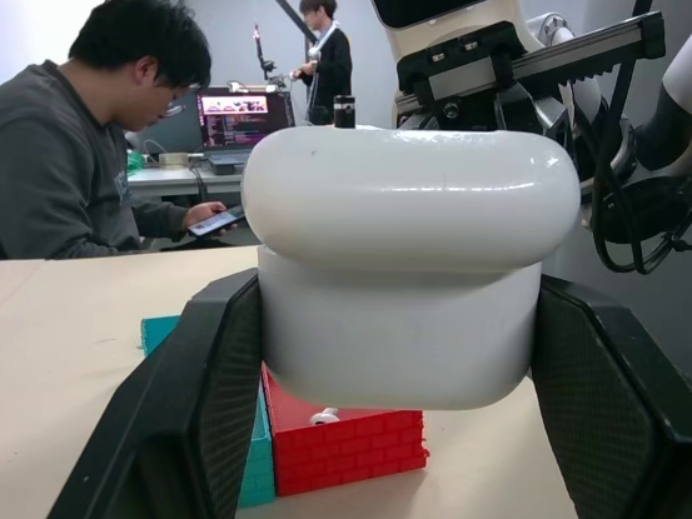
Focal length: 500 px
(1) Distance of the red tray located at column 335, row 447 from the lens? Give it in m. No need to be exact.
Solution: 0.28
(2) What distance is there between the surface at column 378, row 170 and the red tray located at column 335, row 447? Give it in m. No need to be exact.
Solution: 0.24
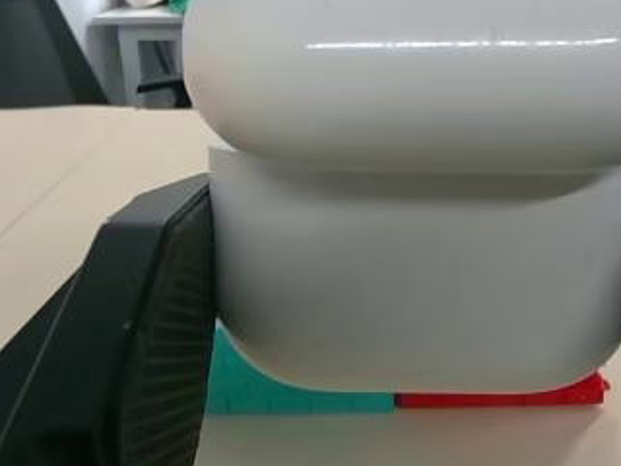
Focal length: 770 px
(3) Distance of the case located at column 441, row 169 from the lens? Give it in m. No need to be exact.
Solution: 0.08
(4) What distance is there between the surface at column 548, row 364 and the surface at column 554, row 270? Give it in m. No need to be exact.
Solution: 0.01
